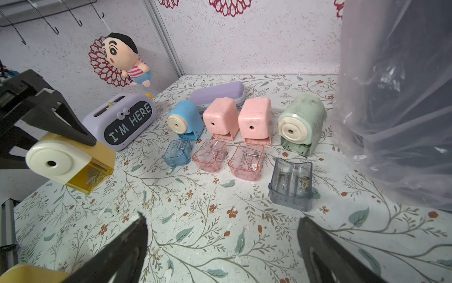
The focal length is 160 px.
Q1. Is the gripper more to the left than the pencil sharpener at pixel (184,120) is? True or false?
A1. False

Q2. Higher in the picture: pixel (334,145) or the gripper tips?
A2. Pixel (334,145)

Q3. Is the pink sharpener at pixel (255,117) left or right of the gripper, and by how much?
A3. Right: 2.1 inches

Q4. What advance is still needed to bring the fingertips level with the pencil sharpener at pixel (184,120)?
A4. ~10.9 inches

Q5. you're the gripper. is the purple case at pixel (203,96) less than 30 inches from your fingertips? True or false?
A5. True

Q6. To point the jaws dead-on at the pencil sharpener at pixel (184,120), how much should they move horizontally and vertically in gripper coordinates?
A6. Left: 3.7 inches; down: 1.5 inches

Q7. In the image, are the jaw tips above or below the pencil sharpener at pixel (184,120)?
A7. Below

